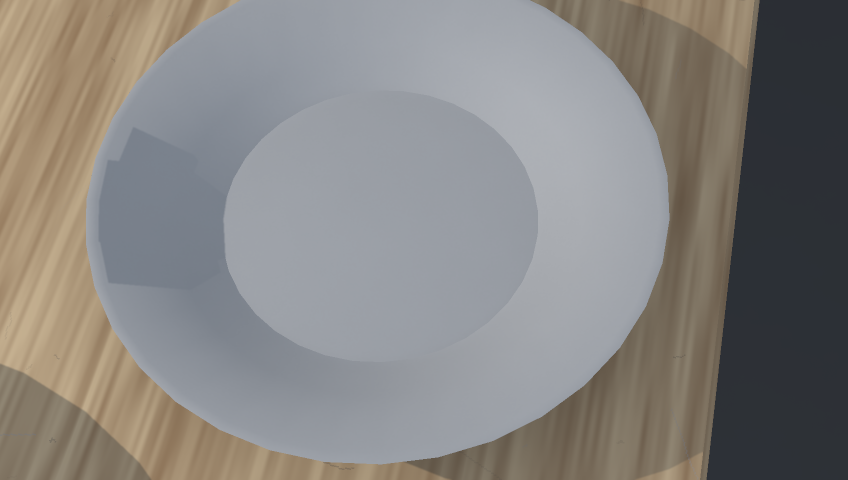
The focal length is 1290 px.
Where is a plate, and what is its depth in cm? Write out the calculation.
Pixel: (377, 222)
Edge pixels: (86, 231), (667, 231)
Size in the image = 667 - 86 = 581 px
Actual size ≈ 17.0 cm
Distance = focal length * actual size / size in the image = 1290 * 17.0 / 581 = 37.7 cm
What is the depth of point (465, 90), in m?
0.421
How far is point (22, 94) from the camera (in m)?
0.433
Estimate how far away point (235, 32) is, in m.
0.420
